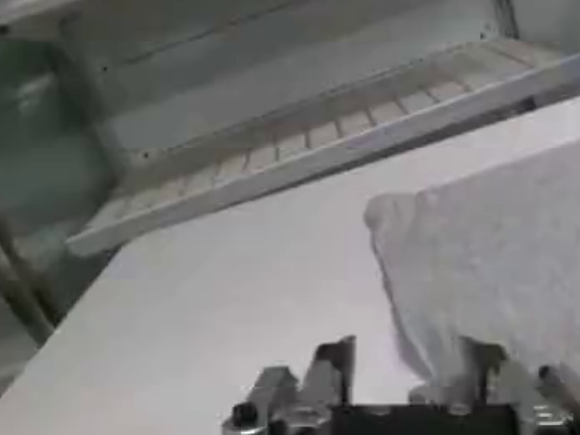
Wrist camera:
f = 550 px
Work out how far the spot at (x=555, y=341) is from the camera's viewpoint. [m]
0.244 m or so.
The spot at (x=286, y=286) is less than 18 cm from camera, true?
No
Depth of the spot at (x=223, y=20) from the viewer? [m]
Looks like 1.179 m.
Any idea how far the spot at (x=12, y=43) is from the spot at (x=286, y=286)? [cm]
I get 91.3 cm.
